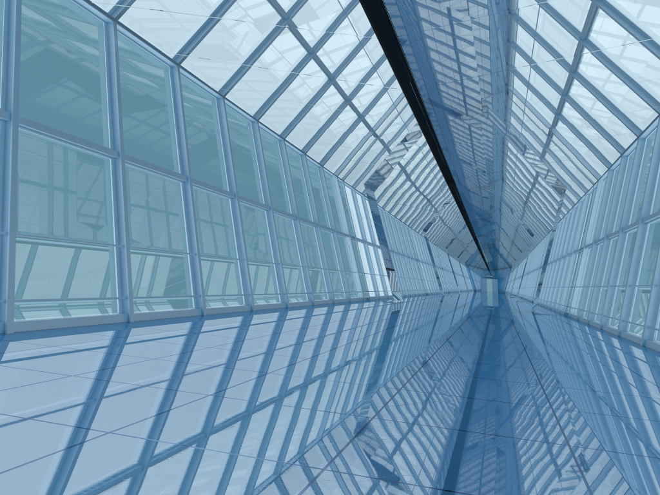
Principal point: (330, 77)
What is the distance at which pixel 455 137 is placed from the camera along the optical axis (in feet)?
37.6

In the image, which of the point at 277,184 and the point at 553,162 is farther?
the point at 277,184

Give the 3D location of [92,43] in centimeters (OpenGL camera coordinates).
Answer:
(-2110, 302, -4849)

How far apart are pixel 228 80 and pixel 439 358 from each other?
6.84m

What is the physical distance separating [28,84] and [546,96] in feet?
160

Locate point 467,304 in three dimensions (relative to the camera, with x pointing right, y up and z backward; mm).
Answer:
(5810, -9589, -23042)

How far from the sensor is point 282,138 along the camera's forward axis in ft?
52.8

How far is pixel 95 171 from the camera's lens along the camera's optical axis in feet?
139

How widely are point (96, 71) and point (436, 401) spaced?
159 ft

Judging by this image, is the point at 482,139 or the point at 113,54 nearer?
the point at 113,54

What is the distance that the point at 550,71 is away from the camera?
8527 mm

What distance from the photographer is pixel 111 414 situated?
2759mm

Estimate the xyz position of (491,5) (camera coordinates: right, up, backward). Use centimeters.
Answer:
(187, 83, -631)

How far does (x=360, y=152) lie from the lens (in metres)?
15.0

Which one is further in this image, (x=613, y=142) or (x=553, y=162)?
(x=553, y=162)

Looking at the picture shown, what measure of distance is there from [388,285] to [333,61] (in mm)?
14501

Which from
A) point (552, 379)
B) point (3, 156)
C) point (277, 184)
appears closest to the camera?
point (552, 379)

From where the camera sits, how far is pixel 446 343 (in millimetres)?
7200

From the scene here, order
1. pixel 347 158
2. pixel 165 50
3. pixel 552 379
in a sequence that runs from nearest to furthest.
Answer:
pixel 552 379
pixel 165 50
pixel 347 158

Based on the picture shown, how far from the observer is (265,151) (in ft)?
122

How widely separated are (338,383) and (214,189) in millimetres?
7262

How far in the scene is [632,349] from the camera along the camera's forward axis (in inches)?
322

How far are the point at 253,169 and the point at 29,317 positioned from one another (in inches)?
819
